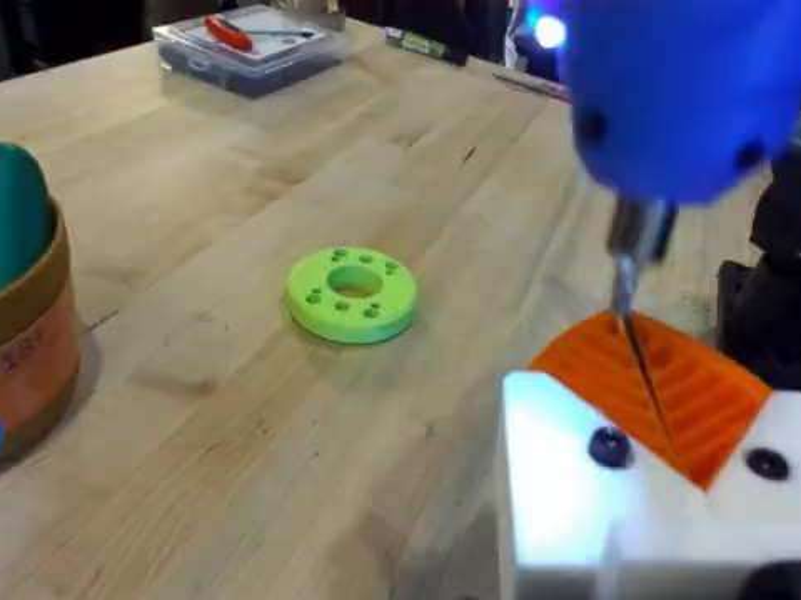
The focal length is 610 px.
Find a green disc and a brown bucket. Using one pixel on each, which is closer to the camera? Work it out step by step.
Green disc: pixel (351, 285), depth ~ 43.4 cm
Brown bucket: pixel (14, 334), depth ~ 25.2 cm
Comparison: 25.2 < 43.4
Closer: brown bucket
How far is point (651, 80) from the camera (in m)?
0.090
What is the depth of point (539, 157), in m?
0.705
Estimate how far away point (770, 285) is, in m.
0.435
